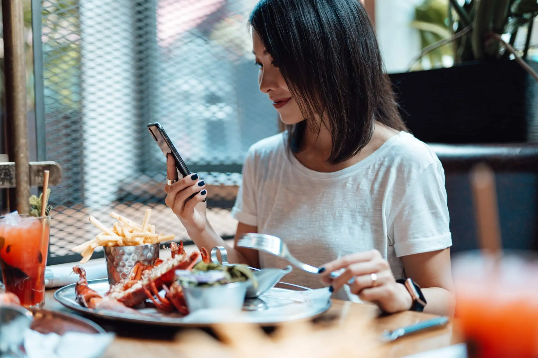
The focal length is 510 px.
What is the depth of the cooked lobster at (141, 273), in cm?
81.3
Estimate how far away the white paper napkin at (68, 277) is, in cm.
107.7
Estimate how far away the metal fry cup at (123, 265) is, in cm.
94.2
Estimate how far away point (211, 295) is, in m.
0.717
